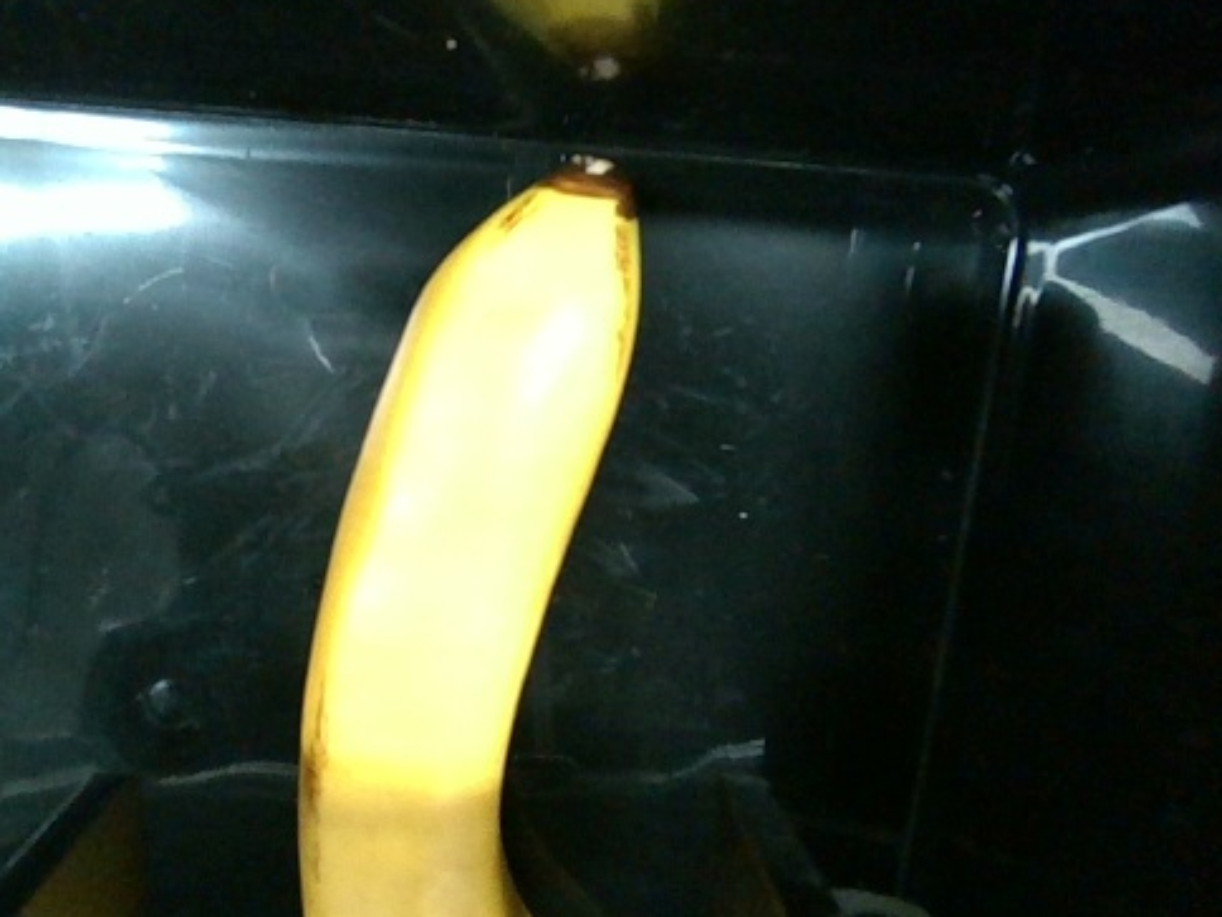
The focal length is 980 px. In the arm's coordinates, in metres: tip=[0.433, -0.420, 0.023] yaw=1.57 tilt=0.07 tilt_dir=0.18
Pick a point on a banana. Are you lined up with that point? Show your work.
Banana: pixel (458, 607)
Spot straight below the gripper: (428, 835)
Error right in the picture ≈ 0.007 m
Error up in the picture ≈ 0.043 m
Picture right, in the arm's axes = (cos(yaw), sin(yaw)) = (cos(1.57), sin(1.57)) = (0.001, 1.000)
Picture up, in the arm's axes = (-sin(yaw), cos(yaw)) = (-1.000, 0.001)
Move = error right * picture right + error up * picture up = 0.007 * (0.001, 1.000) + 0.043 * (-1.000, 0.001) = (-0.043, 0.007) m
Target = tip + move = (0.433, -0.420) + (-0.043, 0.007) = (0.390, -0.413) m
Distance to move = sqrt((-0.043)^2 + 0.007^2) = 0.044 m
Lined up (within 0.02 m)? 0.044 >= 0.02, so no
